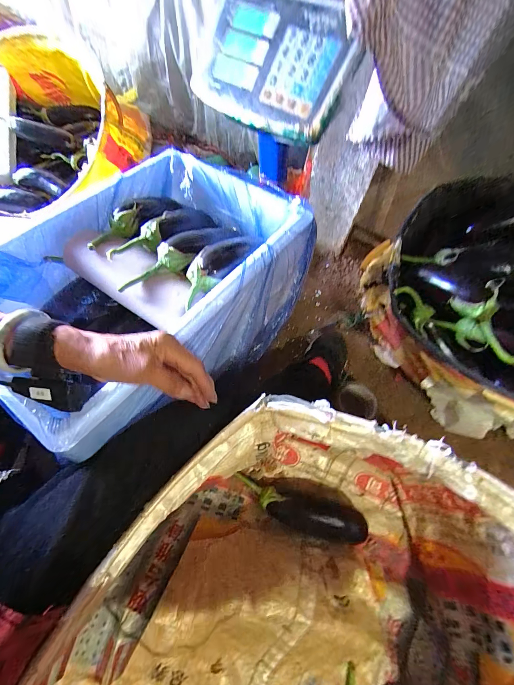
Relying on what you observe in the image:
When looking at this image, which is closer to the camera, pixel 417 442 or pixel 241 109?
pixel 417 442

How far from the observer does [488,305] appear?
53.7 cm

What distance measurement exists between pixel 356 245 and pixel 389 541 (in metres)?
0.80

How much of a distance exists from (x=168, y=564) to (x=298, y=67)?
0.75 metres

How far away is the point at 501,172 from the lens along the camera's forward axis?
752 mm

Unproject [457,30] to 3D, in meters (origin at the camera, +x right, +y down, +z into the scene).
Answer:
(0.252, -0.394, 0.411)

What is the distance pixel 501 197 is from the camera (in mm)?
712

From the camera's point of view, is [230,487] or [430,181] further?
[430,181]

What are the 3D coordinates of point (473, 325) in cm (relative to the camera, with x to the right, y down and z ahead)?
(38.8, -2.8, 55.5)

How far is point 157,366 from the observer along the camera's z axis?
0.28 metres

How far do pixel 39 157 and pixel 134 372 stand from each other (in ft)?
3.45

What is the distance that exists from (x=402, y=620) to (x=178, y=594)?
0.37 meters

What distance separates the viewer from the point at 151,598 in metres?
0.39

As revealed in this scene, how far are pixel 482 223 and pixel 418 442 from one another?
639 mm

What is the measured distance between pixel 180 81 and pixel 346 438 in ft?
3.78

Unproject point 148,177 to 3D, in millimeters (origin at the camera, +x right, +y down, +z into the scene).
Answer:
(-217, -320, 573)

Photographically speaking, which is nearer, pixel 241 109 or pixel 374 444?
pixel 374 444

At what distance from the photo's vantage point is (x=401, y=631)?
0.47 meters

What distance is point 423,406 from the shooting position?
2.303ft

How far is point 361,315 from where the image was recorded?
2.647ft

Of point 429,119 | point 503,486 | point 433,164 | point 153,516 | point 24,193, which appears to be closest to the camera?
point 153,516

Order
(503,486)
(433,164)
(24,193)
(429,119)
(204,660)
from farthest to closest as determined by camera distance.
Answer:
(24,193) > (433,164) > (429,119) > (204,660) > (503,486)

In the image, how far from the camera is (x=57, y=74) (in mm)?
946
